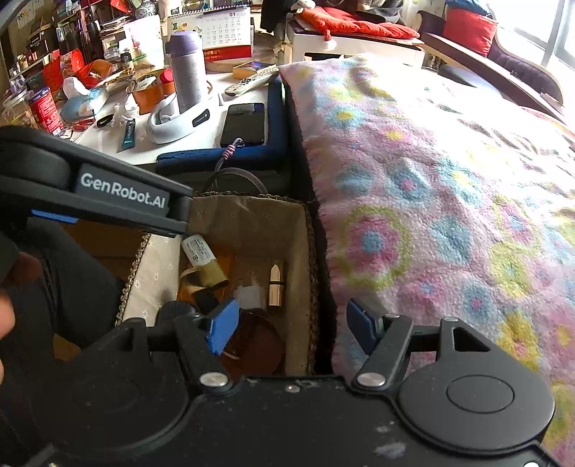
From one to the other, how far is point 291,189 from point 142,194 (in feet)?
1.184

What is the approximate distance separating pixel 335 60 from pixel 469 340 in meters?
0.612

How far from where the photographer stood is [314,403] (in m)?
0.050

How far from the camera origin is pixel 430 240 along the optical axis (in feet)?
0.677

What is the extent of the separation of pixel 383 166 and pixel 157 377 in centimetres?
27.4

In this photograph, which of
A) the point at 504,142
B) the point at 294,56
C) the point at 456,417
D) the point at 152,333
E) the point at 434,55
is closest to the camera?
the point at 456,417

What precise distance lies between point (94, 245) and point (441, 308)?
808mm

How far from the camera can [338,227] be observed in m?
0.246

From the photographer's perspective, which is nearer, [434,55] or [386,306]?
[386,306]

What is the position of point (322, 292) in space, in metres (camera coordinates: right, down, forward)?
(0.027, 0.052, 0.251)

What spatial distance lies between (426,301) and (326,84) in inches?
15.97

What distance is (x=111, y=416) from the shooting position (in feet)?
0.119

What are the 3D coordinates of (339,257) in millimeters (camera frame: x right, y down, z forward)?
(39, 16, 227)

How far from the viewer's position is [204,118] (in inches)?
17.64

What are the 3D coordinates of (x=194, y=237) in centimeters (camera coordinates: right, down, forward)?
(-12.9, 0.0, 33.5)

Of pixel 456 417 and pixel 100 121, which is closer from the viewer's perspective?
pixel 456 417

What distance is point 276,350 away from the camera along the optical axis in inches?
10.27

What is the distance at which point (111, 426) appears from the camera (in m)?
0.034

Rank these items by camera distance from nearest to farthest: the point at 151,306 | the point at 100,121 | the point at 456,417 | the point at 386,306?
1. the point at 456,417
2. the point at 386,306
3. the point at 151,306
4. the point at 100,121

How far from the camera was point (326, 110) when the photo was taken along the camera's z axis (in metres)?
0.360

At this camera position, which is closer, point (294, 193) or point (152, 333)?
point (152, 333)

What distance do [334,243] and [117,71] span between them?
1.115 meters

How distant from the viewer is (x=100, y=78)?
0.668 meters
